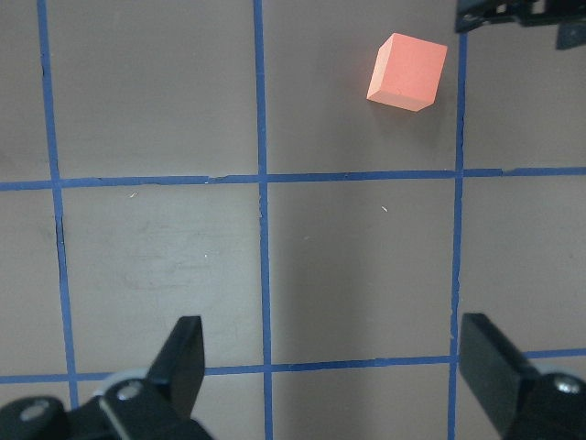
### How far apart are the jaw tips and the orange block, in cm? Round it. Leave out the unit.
36

